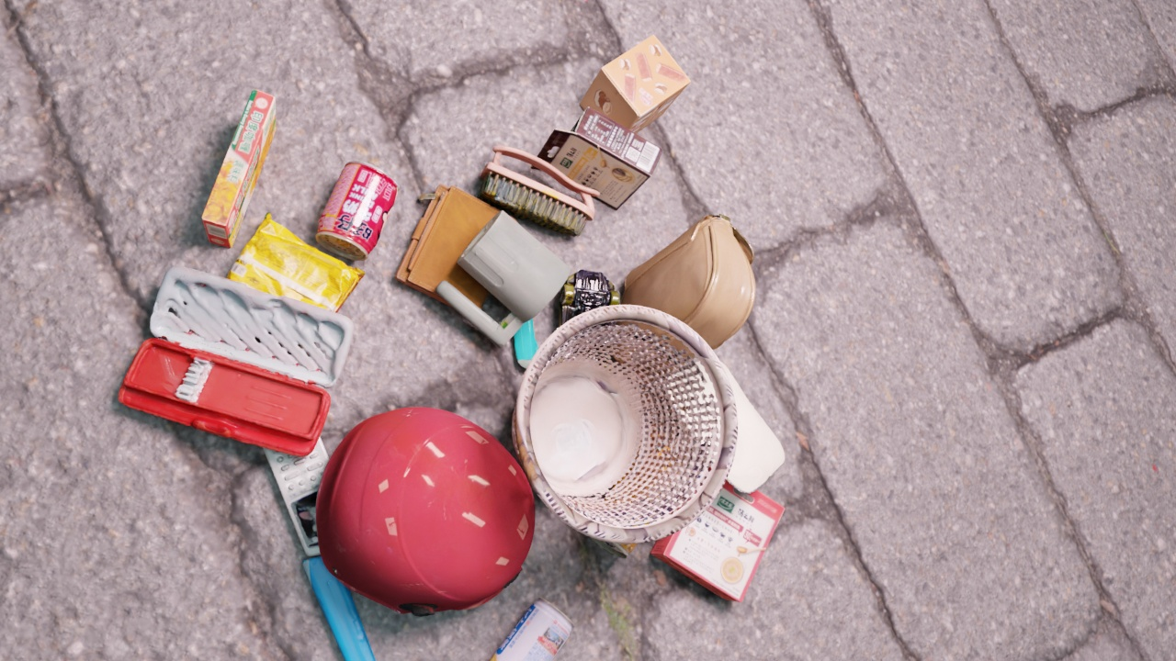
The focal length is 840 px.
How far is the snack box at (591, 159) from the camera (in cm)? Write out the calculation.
Edges: (553, 130), (636, 190)
Actual size ≈ 12.4 cm
Apparent size = √((636 − 553)² + (190 − 130)²) = 102 px
Depth = focal length × actual size / apparent size = 840 × 12.4 / 102 = 102.1 cm
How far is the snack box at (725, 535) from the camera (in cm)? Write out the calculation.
Edges: (760, 490), (701, 585)
Actual size ≈ 13.3 cm
Apparent size = √((760 − 701)² + (585 − 490)²) = 112 px
Depth = focal length × actual size / apparent size = 840 × 13.3 / 112 = 99.8 cm
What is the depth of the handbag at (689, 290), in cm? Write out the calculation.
Edges: (620, 303), (730, 223)
Actual size ≈ 15.7 cm
Apparent size = √((730 − 620)² + (303 − 223)²) = 136 px
Depth = focal length × actual size / apparent size = 840 × 15.7 / 136 = 97.0 cm
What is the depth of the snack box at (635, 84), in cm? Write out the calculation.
Edges: (580, 107), (661, 43)
Actual size ≈ 13.2 cm
Apparent size = √((661 − 580)² + (107 − 43)²) = 103 px
Depth = focal length × actual size / apparent size = 840 × 13.2 / 103 = 107.7 cm
